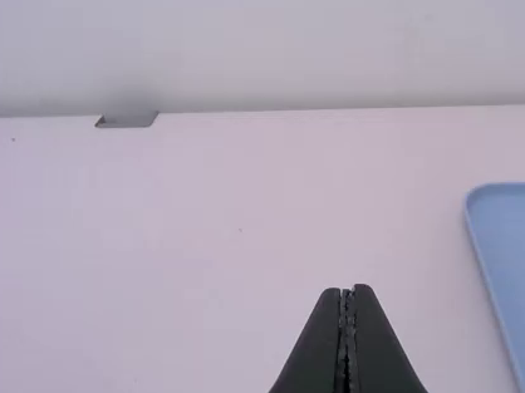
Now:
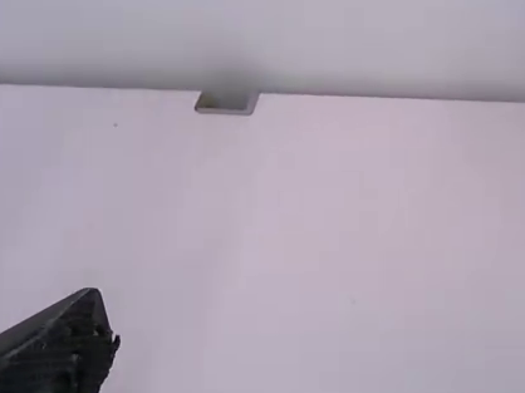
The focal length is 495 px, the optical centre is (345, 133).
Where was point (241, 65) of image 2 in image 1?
[141, 91]
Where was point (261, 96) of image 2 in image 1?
[159, 115]
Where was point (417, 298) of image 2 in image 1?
[295, 222]
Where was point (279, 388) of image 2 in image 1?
[164, 293]
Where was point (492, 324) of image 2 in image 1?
[361, 231]
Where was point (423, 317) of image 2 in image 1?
[301, 233]
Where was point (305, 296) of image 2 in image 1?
[193, 230]
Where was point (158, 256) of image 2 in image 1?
[47, 218]
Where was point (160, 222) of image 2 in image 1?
[51, 195]
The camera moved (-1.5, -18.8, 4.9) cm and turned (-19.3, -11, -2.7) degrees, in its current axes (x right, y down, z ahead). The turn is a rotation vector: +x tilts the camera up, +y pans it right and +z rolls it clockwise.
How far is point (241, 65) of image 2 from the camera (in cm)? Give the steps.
In image 1: (141, 91)
Lens distortion: small
With the camera's turn undone = (141, 91) rotated by (19.3, 11, 2.7) degrees = (239, -89)
Shift in y = -89 - 65 = -154 px
Pixels from centre = -89 - 133 = -222 px
Depth = (focal length * move down - pixels from centre * move ahead) / shift = (495 * (-18.8) - (-222) * 4.9) / (-154) = (-9306 - (-1087.8)) / (-154) = -8218.2 / (-154) = 53.4 cm
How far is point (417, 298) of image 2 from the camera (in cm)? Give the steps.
In image 1: (295, 222)
Lens distortion: small
With the camera's turn undone = (295, 222) rotated by (19.3, 11, 2.7) degrees = (391, 53)
Shift in y = 53 - 298 = -245 px
Pixels from centre = 53 - 133 = -80 px
Depth = (focal length * move down - pixels from centre * move ahead) / shift = (495 * (-18.8) - (-80) * 4.9) / (-245) = (-9306 - (-392)) / (-245) = -8914 / (-245) = 36.4 cm
